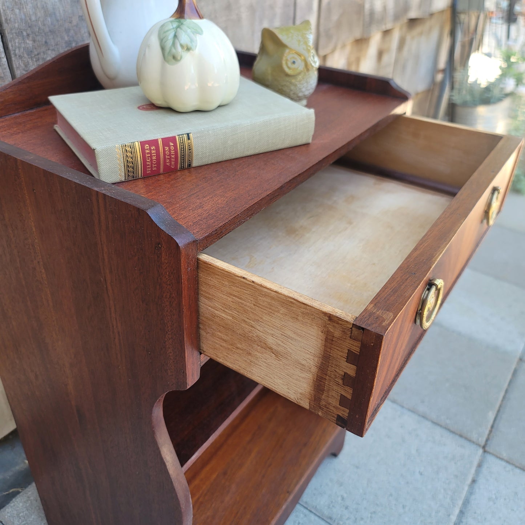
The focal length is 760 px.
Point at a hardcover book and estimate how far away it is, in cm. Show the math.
Pixel: (175, 134)
Edge pixels: (60, 134), (314, 124)
Size in the image = sqrt((314 - 60)^2 + (134 - 124)^2) = 254 px
Real size ≈ 23.3 cm
Depth = focal length * real size / size in the image = 760 * 23.3 / 254 = 69.7 cm
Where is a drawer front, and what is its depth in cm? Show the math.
Pixel: (412, 279)
Edge pixels: (347, 429), (511, 137)
Size in the image = sqrt((511 - 347)^2 + (429 - 137)^2) = 335 px
Real size ≈ 27.4 cm
Depth = focal length * real size / size in the image = 760 * 27.4 / 335 = 62.2 cm
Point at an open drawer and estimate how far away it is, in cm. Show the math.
Pixel: (353, 266)
Edge pixels: (243, 374), (497, 135)
Size in the image = sqrt((497 - 243)^2 + (374 - 135)^2) = 349 px
Real size ≈ 32.6 cm
Depth = focal length * real size / size in the image = 760 * 32.6 / 349 = 71.0 cm
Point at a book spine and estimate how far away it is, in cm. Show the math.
Pixel: (204, 147)
Edge pixels: (99, 167), (313, 125)
Size in the image = sqrt((313 - 99)^2 + (167 - 125)^2) = 218 px
Real size ≈ 19.8 cm
Depth = focal length * real size / size in the image = 760 * 19.8 / 218 = 69.0 cm
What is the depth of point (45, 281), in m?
0.689
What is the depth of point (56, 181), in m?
0.616
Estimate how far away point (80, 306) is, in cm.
67.1
